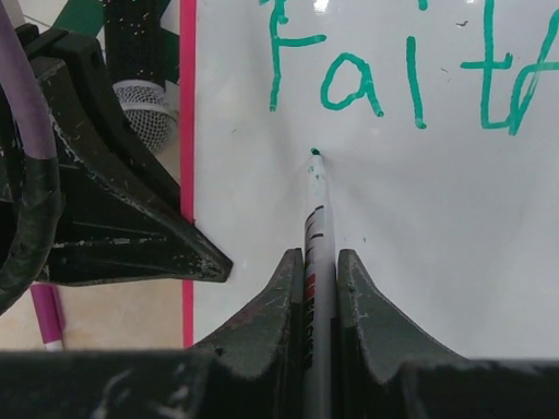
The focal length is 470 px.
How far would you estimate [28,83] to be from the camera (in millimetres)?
118

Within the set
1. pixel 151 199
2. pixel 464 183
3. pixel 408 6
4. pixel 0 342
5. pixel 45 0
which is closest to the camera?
pixel 408 6

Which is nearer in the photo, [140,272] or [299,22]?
[299,22]

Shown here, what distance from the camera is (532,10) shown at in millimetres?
138

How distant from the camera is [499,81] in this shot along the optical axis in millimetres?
153

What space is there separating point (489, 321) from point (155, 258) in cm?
16.2

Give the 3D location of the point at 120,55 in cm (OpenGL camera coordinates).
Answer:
(-11.1, 11.0, -34.6)

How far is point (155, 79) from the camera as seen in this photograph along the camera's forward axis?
1.119 ft

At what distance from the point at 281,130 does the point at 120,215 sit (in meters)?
0.080

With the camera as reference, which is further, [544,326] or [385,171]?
[544,326]

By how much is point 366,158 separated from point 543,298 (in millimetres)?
109

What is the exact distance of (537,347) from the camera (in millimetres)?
226

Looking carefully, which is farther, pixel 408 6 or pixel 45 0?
pixel 45 0

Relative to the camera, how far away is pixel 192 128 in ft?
0.634

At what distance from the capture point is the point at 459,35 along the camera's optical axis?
0.148 metres

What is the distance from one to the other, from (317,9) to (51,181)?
96 millimetres

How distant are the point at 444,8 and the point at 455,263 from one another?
0.111 meters

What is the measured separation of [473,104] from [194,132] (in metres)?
0.108

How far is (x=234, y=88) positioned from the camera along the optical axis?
0.587 ft

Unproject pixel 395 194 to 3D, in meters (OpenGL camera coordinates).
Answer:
(0.048, 0.006, -0.190)

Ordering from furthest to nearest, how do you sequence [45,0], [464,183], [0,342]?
[45,0] > [0,342] > [464,183]

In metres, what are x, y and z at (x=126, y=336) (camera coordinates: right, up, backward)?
(-0.104, -0.087, -0.342)

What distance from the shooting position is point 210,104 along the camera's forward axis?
0.185 metres
